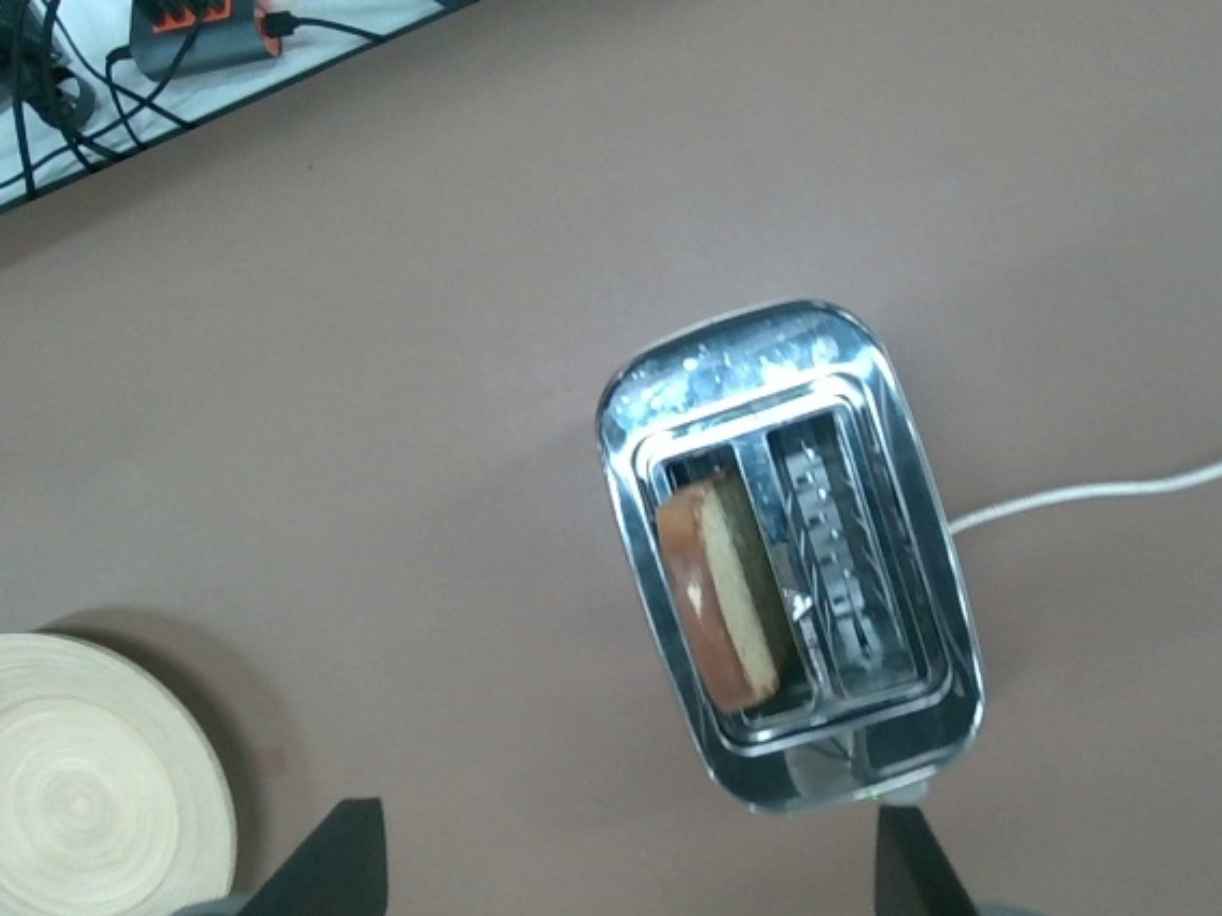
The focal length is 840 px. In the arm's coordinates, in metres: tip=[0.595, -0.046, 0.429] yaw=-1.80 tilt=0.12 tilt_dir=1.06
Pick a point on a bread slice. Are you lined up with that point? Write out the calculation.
Bread slice: at (716, 561)
Spot straight below the gripper: (720, 616)
Gap right in the image ≈ -0.002 m
Gap up in the image ≈ 0.023 m
Image right, in the arm's axes = (cos(yaw), sin(yaw)) = (cos(-1.80), sin(-1.80)) = (-0.227, -0.974)
Image up, in the arm's axes = (-sin(yaw), cos(yaw)) = (0.974, -0.227)
Move = gap right · image right + gap up · image up = -0.002 · (-0.227, -0.974) + 0.023 · (0.974, -0.227) = (0.023, -0.003) m
New position = tip + move = (0.595, -0.046) + (0.023, -0.003) = (0.618, -0.049) m
Distance to move = √(0.023² + (-0.003)²) = 0.023 m
Lined up (within 0.02 m)? 0.023 ≥ 0.02, so no
